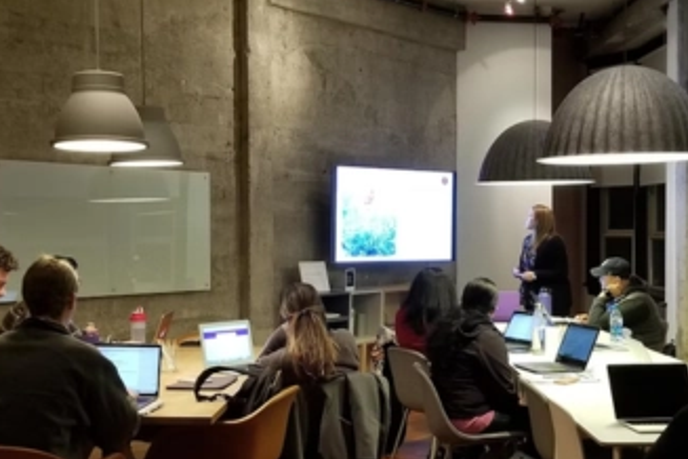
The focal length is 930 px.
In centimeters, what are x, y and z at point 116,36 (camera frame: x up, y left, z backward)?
(134, 158, -658)

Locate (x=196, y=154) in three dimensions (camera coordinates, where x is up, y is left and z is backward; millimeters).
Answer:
(566, 1123, -7138)

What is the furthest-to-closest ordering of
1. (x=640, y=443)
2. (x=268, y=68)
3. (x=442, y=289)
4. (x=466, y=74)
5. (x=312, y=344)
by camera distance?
(x=466, y=74), (x=268, y=68), (x=442, y=289), (x=312, y=344), (x=640, y=443)

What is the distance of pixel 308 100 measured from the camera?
7.92 meters

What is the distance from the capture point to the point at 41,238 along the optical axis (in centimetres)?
620

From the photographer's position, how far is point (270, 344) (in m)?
4.49

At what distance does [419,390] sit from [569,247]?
19.9 ft

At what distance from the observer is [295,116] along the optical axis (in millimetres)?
7810

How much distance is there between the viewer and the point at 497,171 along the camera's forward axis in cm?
594

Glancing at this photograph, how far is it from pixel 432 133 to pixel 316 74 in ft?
5.11

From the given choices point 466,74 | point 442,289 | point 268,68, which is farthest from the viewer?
point 466,74

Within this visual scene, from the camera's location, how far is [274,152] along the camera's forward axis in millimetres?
7641

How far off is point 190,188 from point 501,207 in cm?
359

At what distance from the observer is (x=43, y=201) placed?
6.21m

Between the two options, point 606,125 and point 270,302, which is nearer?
point 606,125

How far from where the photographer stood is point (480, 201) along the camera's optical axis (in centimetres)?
933

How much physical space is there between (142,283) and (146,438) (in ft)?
8.51

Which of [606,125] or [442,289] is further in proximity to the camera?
[442,289]

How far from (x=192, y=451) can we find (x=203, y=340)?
3.34 feet

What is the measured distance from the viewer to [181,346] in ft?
19.1

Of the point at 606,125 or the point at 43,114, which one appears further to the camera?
the point at 43,114

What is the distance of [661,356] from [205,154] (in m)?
3.72

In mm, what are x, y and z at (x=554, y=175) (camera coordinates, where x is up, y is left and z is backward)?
(334, -1321, -5809)
